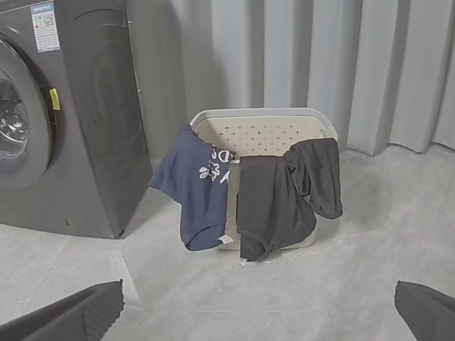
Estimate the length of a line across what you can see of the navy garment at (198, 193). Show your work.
Actual size ≈ 20.6 cm
Edges: (157, 168), (226, 211)
Size in the image = √((226 − 157)² + (211 − 168)²) = 81 px
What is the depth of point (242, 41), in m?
1.09
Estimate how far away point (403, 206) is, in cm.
98.2
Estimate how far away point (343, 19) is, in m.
1.05
